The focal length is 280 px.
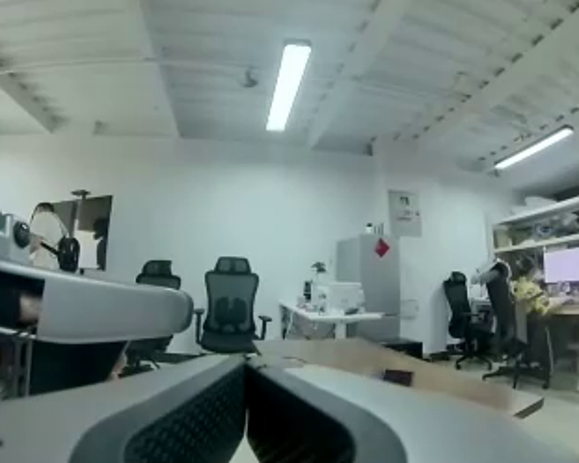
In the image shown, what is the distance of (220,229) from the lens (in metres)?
3.025

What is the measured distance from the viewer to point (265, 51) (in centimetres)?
205.5

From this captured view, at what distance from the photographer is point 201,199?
303.6 cm

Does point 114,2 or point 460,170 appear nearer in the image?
point 114,2

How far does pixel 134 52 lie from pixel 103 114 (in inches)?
49.91

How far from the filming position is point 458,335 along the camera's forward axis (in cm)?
307.5

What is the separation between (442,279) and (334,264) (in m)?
1.430

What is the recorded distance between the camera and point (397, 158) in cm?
354.0

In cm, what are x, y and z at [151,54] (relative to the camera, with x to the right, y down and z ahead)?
(-103.1, -137.7, 176.3)

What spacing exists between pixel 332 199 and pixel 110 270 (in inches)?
105.56

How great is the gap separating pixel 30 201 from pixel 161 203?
172.8cm

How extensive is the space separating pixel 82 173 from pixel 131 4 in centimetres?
224.6

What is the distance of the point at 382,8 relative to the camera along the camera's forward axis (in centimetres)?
157.2

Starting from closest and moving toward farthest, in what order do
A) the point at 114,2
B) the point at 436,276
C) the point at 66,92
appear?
1. the point at 114,2
2. the point at 66,92
3. the point at 436,276

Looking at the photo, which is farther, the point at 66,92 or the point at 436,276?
the point at 436,276

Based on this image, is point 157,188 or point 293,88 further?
point 157,188

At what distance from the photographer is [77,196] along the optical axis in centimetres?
236.6

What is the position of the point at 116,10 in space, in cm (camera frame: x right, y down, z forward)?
(-119.5, -160.6, 143.2)

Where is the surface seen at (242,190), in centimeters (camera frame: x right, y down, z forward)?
(-53.0, -47.3, 316.4)

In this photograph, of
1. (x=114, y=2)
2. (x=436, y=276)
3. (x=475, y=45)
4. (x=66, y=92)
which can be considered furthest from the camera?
(x=436, y=276)

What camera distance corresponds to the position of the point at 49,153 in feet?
8.853

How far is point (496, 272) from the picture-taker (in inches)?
90.45

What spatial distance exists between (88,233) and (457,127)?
4.038 metres
